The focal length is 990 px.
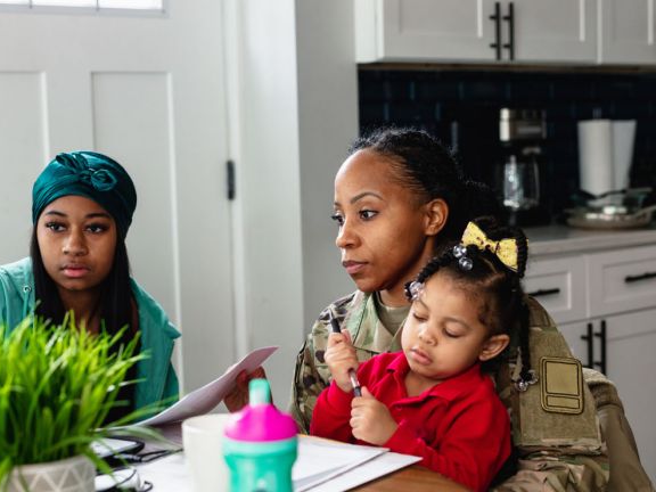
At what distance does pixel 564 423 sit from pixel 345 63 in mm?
1712

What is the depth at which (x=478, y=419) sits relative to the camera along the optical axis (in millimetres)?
1475

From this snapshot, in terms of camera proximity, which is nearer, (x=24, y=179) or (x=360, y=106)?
(x=24, y=179)

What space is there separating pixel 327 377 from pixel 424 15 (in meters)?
1.64

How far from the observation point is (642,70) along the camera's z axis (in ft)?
13.3

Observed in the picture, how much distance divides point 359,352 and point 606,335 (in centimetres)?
179

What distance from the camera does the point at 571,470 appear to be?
4.81 feet

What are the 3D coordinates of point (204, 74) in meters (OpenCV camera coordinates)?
(-0.39, -0.54, 3.07)

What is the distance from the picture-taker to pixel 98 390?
3.13ft

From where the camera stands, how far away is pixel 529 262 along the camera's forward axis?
286 cm

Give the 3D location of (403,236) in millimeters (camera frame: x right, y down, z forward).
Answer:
(131, -17, 1718)

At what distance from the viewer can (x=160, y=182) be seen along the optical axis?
3.02 metres

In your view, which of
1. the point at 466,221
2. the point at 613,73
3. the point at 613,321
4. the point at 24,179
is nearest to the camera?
the point at 466,221

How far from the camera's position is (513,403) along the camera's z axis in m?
1.56

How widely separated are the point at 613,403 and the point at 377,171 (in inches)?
21.6

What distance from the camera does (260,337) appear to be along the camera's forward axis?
3.12m

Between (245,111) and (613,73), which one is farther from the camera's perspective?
(613,73)

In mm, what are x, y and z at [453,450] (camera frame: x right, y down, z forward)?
(187, 304, 1473)

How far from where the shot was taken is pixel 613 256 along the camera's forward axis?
333cm

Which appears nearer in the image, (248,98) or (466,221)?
(466,221)

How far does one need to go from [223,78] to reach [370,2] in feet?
1.70

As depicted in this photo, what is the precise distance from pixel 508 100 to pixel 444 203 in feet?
7.38

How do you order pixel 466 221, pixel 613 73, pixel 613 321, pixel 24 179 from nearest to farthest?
pixel 466 221 < pixel 24 179 < pixel 613 321 < pixel 613 73
